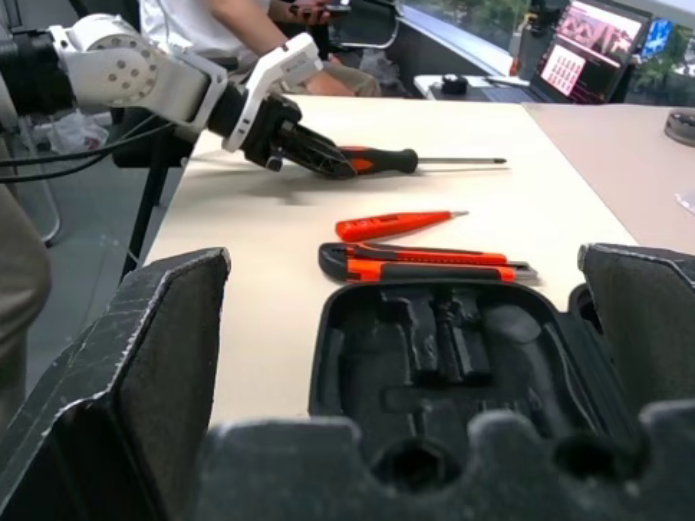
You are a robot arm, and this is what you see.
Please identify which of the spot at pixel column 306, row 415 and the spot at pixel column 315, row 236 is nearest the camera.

The spot at pixel column 306, row 415

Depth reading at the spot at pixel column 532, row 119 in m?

0.673 m

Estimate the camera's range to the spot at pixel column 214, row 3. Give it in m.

1.092 m

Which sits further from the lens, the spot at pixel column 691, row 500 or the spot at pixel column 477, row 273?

The spot at pixel column 477, row 273

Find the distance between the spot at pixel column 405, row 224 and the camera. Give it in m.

0.443 m

